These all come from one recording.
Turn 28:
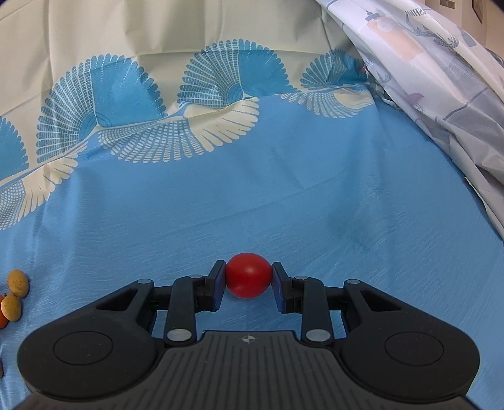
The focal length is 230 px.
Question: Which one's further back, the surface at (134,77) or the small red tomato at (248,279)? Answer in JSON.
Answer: {"estimate": "surface at (134,77)"}

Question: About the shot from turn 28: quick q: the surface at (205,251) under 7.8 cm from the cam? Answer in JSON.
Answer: {"estimate": false}

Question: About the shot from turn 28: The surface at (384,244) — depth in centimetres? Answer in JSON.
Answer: {"estimate_cm": 17.2}

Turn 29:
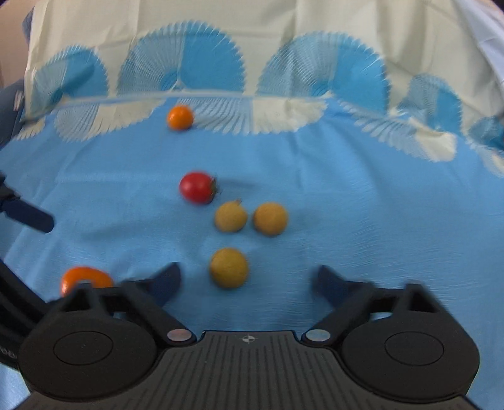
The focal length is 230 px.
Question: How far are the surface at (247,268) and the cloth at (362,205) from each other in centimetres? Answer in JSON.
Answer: {"estimate_cm": 12.9}

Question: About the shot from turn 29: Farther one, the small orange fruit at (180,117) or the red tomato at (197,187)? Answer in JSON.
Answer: {"estimate": "small orange fruit"}

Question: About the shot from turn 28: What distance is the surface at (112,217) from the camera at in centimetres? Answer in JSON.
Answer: {"estimate_cm": 20.6}

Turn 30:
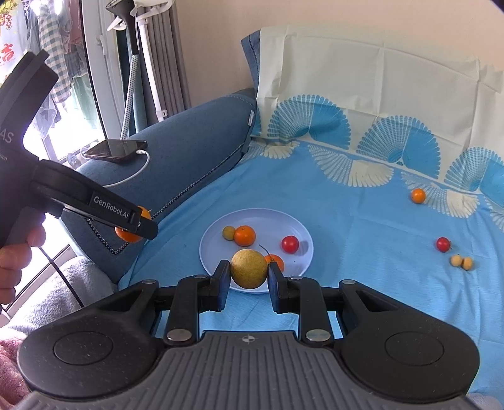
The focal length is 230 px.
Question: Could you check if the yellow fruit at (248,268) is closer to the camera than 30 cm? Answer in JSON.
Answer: {"estimate": true}

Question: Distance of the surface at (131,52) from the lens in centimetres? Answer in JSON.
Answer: {"estimate_cm": 63.8}

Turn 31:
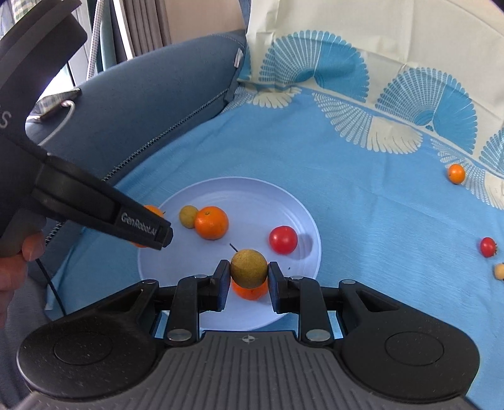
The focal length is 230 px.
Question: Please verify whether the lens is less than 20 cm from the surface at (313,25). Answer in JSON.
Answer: {"estimate": false}

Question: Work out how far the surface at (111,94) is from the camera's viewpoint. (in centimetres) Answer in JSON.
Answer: {"estimate_cm": 28.3}

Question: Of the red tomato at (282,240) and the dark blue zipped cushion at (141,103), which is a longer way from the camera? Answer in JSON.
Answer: {"estimate": "dark blue zipped cushion"}

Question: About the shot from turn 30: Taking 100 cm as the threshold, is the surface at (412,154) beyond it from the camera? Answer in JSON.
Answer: {"estimate": false}

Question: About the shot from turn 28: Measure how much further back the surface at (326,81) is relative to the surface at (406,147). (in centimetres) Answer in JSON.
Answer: {"estimate_cm": 21.5}

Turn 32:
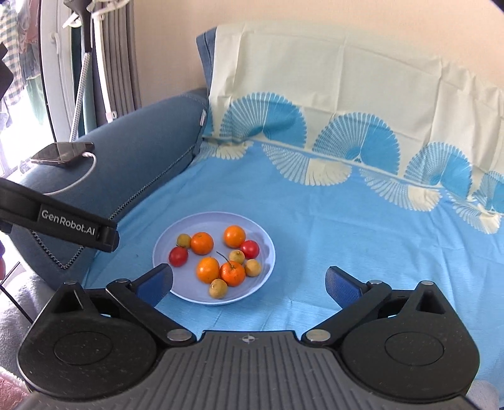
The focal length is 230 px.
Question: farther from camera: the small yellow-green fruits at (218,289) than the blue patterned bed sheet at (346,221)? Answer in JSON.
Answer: {"estimate": false}

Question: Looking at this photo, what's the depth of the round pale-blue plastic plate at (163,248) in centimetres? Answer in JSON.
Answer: {"estimate_cm": 37.6}

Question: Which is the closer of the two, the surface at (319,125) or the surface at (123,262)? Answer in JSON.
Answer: {"estimate": "surface at (123,262)"}

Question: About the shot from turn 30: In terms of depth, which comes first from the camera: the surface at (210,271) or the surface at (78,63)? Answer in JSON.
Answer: {"estimate": "surface at (210,271)"}

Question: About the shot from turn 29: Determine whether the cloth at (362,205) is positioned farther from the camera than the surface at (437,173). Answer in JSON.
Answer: {"estimate": false}

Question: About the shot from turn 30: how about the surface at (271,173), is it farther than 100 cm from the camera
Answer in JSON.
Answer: {"estimate": false}

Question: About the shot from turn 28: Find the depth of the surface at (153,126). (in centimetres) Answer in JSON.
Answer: {"estimate_cm": 32.8}

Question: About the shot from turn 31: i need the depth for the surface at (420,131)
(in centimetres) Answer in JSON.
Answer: {"estimate_cm": 40.9}

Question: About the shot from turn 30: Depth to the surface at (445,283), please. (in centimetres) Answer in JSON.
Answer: {"estimate_cm": 30.7}

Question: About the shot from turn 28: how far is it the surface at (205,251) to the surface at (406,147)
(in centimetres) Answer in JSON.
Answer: {"estimate_cm": 32.1}

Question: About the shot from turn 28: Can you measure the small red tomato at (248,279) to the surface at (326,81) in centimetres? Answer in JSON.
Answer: {"estimate_cm": 56.4}

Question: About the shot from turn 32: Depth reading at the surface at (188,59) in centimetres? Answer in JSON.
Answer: {"estimate_cm": 79.7}

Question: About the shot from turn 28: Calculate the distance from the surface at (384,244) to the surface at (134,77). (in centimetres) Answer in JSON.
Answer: {"estimate_cm": 41.5}

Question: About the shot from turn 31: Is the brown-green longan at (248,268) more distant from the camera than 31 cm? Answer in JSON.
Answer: {"estimate": false}

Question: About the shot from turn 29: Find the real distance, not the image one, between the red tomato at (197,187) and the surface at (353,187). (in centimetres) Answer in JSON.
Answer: {"estimate_cm": 15.4}

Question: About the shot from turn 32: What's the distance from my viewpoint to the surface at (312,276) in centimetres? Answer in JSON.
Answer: {"estimate_cm": 36.2}

